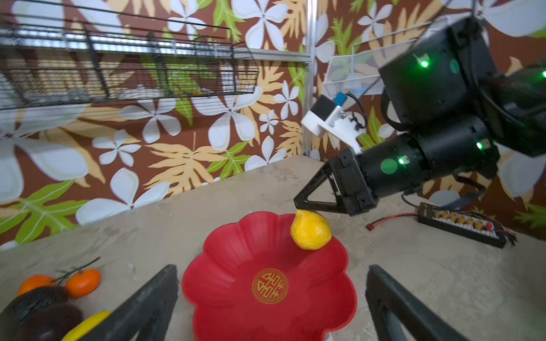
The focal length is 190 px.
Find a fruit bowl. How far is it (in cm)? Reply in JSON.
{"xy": [264, 289], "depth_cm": 31.4}
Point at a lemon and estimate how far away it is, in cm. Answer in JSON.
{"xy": [310, 230], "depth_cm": 25.7}
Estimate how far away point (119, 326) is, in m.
0.060
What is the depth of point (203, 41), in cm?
55.6
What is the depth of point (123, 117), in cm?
50.6
